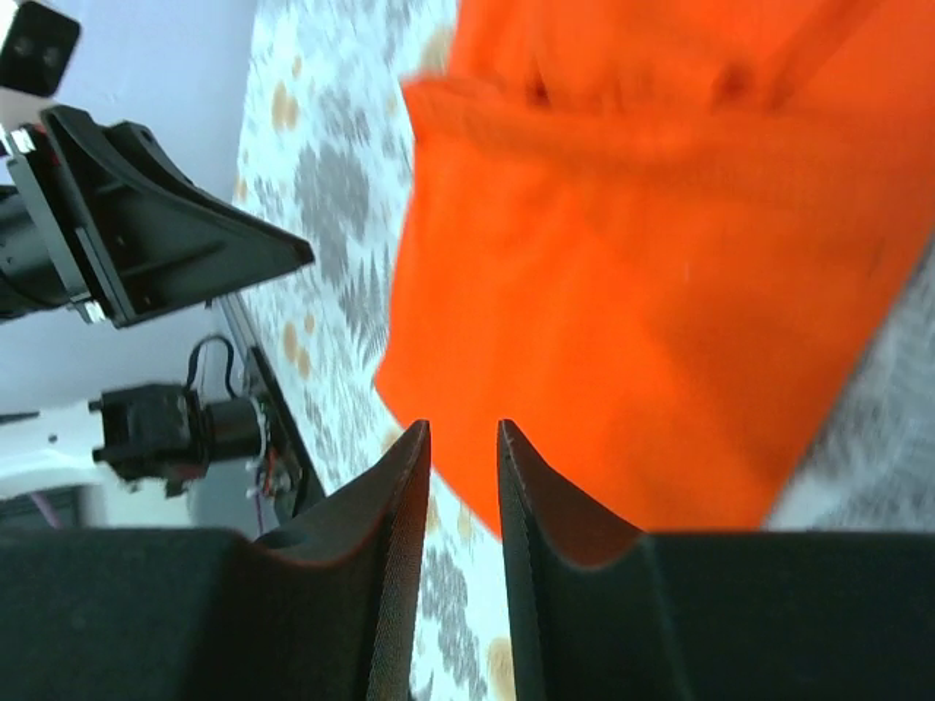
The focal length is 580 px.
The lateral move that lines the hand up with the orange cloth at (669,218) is 0.066 m to the right.
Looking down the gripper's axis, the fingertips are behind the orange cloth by 0.072 m.
